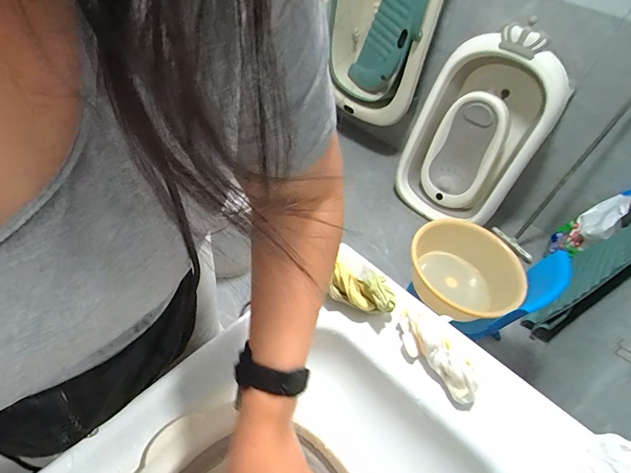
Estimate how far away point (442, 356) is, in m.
0.445
